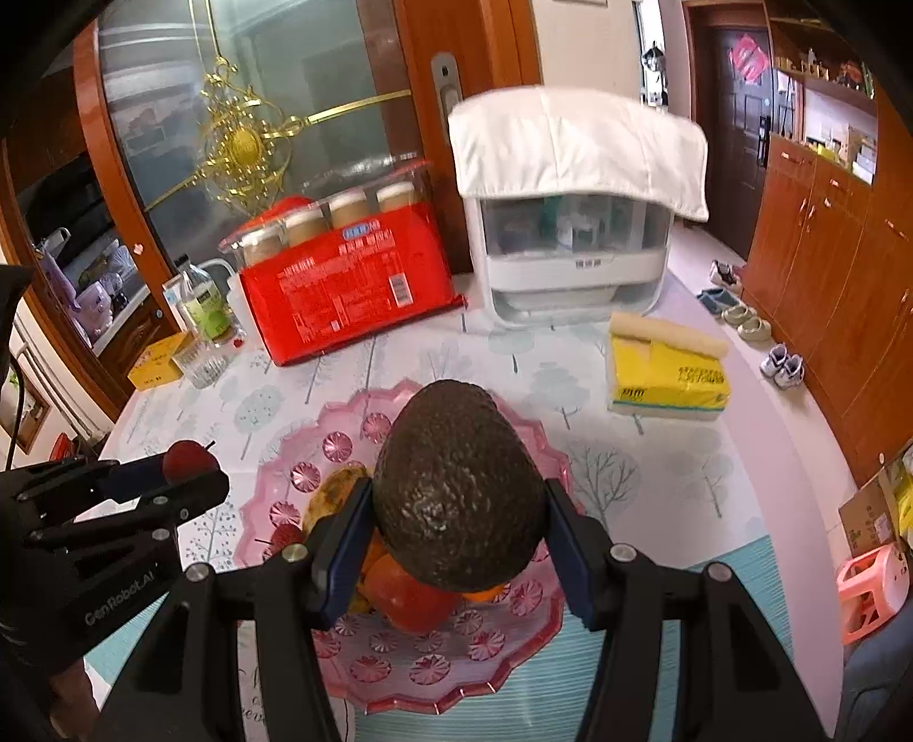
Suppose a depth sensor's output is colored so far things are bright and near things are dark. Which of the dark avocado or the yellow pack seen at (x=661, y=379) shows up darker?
the dark avocado
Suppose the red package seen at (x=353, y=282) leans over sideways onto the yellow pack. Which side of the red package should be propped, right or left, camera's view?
right
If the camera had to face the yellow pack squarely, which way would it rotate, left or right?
right
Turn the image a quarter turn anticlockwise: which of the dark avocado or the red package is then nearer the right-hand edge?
the dark avocado
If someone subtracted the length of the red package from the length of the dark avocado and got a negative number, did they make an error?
no
